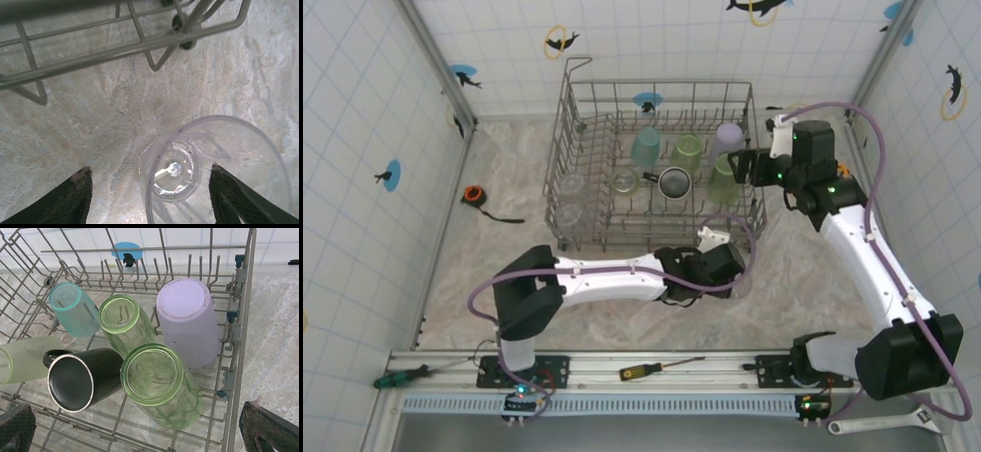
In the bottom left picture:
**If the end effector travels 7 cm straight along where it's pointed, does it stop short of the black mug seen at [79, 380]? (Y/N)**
Y.

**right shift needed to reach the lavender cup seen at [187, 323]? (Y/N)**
Y.

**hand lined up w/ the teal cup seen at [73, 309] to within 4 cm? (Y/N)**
N.

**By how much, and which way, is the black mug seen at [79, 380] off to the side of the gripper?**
Left 7.5 cm.

